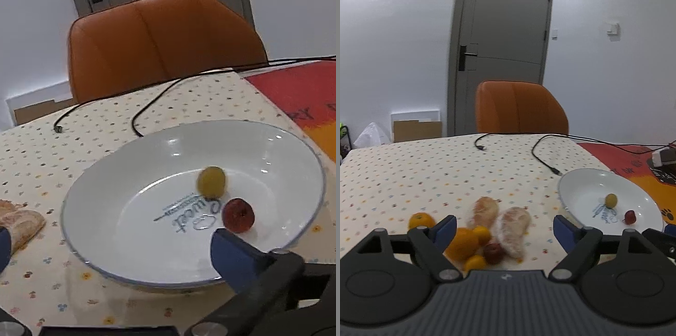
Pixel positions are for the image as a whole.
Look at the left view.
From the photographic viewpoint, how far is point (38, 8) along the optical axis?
1.540 meters

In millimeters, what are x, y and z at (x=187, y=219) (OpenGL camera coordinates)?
(16, -42, -282)

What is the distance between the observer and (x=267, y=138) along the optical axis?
31.1 cm

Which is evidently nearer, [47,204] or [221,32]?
[47,204]

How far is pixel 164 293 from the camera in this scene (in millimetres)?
226

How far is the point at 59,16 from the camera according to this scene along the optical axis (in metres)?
1.579

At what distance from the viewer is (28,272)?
0.264 meters

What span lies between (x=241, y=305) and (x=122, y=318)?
0.166 metres

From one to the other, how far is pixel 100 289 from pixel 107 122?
1.061 ft

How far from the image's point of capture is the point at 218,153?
336mm

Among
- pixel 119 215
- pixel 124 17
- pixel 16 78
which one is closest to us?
pixel 119 215

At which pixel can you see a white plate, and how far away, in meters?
(99, 203), 0.298 meters

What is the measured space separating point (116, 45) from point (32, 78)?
1183 mm

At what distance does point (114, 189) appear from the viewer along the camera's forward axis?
318mm

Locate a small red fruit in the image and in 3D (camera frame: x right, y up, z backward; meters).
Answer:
(237, 214), at (0.051, -0.033, -0.246)

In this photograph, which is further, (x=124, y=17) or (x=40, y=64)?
(x=40, y=64)

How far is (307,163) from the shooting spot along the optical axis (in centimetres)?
26.1

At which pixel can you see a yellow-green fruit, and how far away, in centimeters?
(211,179), 29.0 centimeters

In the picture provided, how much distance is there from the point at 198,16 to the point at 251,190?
1.995ft

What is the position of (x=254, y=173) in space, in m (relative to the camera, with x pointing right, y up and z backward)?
(0.078, -0.005, -0.306)
